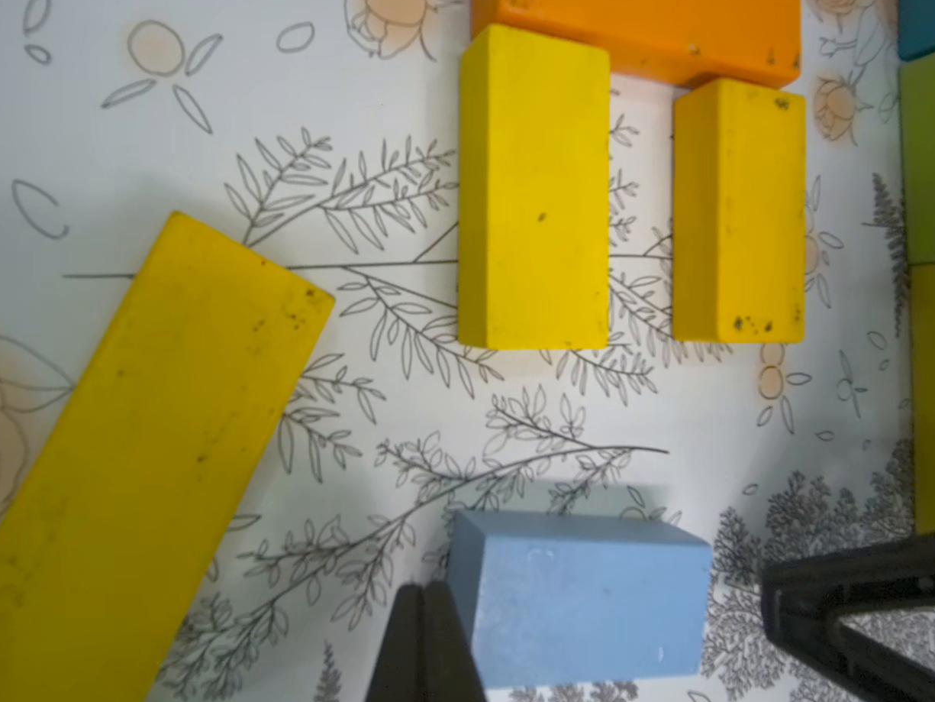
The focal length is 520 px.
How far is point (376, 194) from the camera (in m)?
0.11
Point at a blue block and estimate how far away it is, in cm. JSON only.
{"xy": [578, 593], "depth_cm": 10.8}
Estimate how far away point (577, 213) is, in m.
0.11
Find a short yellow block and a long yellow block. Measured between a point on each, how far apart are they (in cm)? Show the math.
Short yellow block: at (736, 122), depth ≈ 12.3 cm
Long yellow block: at (33, 686), depth ≈ 7.5 cm
Offset in the image plane ≈ 16.2 cm
Depth offset = 12.3 − 7.5 = 4.8 cm
Total distance = √(offset in the image plane² + depth offset²) = √(16.2² + 4.8²) = 16.9 cm
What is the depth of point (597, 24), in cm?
11.0
